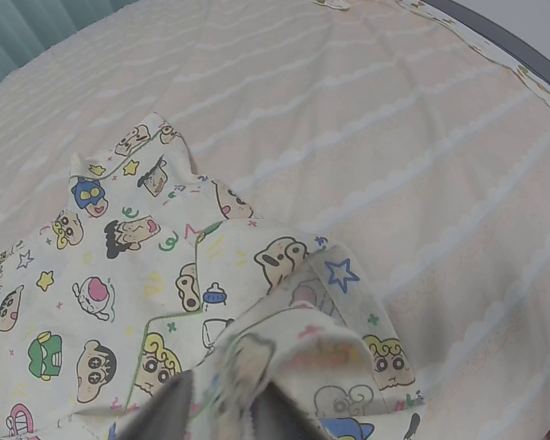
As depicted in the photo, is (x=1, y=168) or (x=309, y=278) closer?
(x=309, y=278)

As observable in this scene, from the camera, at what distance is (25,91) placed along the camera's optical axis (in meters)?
0.480

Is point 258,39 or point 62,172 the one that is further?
point 258,39

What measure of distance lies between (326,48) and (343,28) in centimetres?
9.8

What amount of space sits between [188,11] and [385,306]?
2.432 ft

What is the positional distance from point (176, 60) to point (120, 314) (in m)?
0.421

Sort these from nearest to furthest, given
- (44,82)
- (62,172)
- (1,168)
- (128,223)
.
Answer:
(128,223), (62,172), (1,168), (44,82)

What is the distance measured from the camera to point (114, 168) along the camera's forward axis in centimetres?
27.7

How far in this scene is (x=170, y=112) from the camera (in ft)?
1.054

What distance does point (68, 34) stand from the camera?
0.851 meters

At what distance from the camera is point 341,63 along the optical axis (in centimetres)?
35.3

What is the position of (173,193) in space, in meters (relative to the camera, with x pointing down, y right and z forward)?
(-0.024, -0.087, 0.218)

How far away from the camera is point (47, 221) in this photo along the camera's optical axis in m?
0.242

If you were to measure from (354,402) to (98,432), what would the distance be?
19.1 centimetres

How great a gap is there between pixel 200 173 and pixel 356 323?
0.203 metres

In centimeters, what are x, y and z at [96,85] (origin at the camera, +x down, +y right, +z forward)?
(-27.0, -33.0, 40.1)

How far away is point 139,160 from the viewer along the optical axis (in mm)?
277

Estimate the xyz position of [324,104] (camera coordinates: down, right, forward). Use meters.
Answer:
(-0.137, 0.063, 0.308)

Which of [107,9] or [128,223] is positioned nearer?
[128,223]

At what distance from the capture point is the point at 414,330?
0.616 ft

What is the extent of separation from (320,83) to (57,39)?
4.461ft

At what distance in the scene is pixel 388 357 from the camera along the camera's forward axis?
6.90 inches

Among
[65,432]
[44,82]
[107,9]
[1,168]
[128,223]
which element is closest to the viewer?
[65,432]
